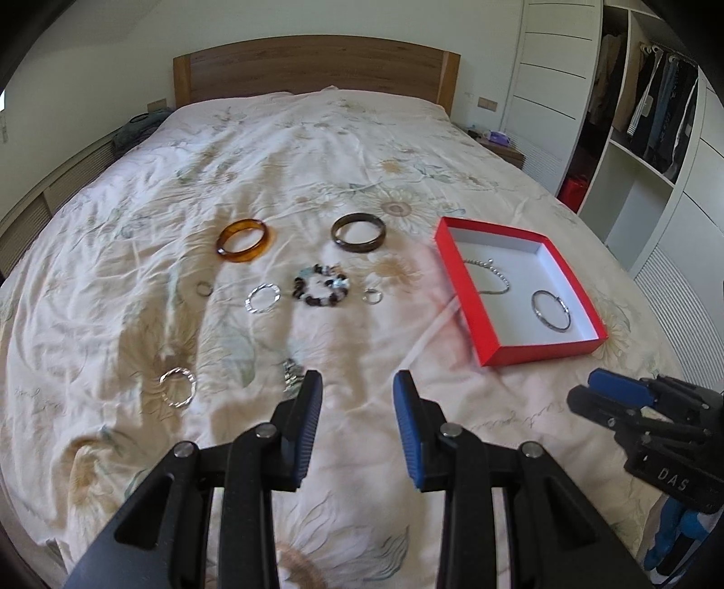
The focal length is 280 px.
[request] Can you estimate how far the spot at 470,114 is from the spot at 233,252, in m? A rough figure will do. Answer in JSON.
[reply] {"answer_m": 2.10}
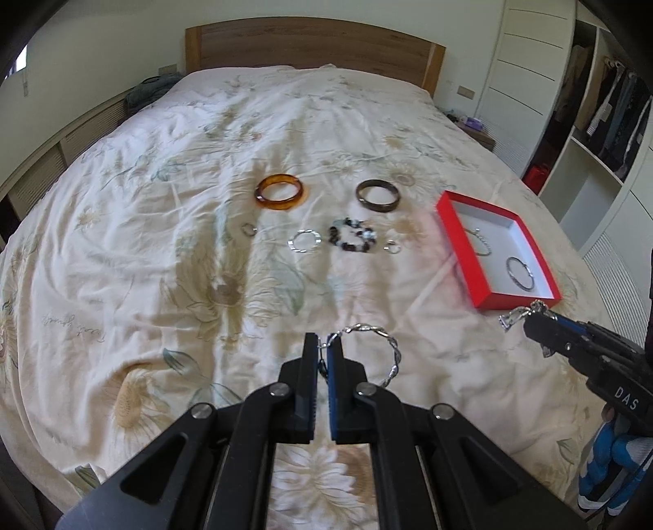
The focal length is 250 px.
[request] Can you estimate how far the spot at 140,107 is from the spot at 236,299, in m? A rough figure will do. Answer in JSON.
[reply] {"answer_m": 1.86}
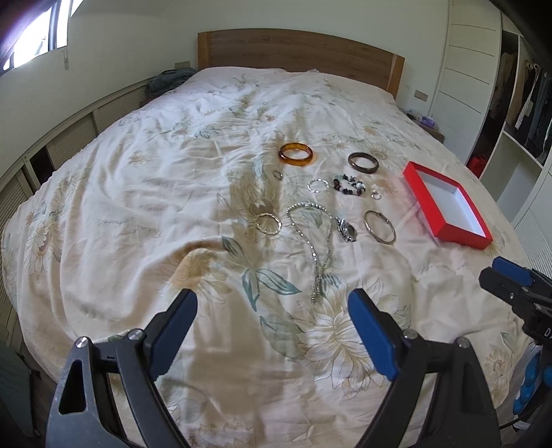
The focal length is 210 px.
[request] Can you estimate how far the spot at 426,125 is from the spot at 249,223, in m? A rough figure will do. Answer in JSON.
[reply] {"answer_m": 2.13}
